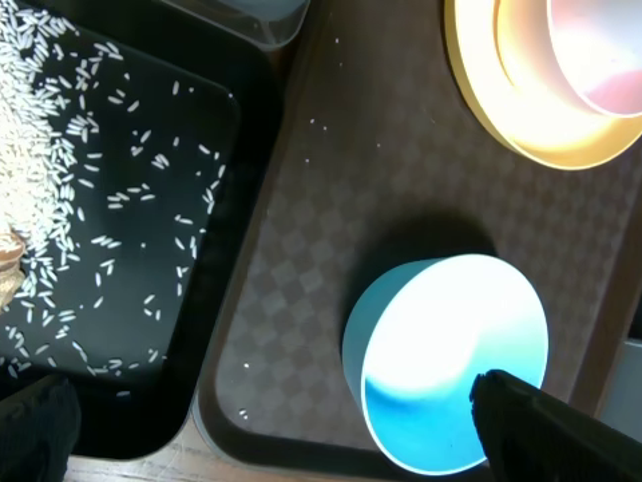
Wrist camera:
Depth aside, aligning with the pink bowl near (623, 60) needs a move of 18.0 centimeters to the right and 5.9 centimeters up.
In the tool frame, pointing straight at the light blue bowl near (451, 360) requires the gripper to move down.
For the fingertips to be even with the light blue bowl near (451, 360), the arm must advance 14.6 centimeters.
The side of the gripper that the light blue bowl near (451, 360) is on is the right.
